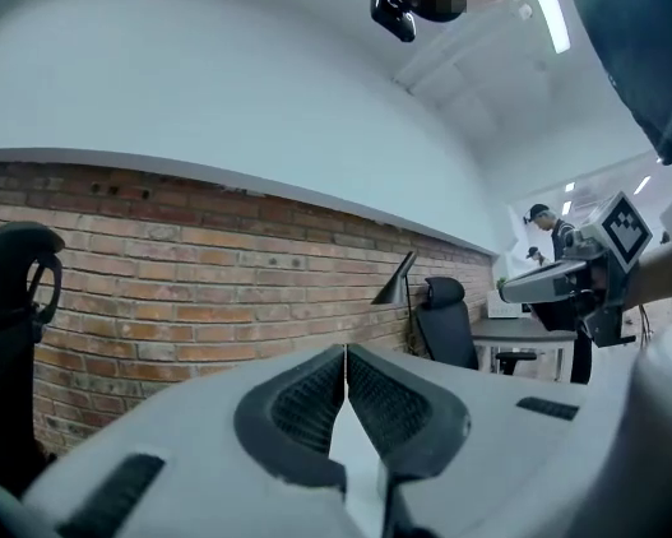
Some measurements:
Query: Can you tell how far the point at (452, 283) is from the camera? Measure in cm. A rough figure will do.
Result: 108 cm
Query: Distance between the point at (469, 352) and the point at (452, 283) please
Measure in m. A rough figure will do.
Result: 0.46 m
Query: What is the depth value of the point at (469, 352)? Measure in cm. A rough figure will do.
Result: 102 cm
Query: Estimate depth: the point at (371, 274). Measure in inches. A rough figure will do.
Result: 35 in
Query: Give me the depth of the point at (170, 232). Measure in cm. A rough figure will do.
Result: 48 cm
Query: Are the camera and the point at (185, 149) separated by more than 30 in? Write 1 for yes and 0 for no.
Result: 0
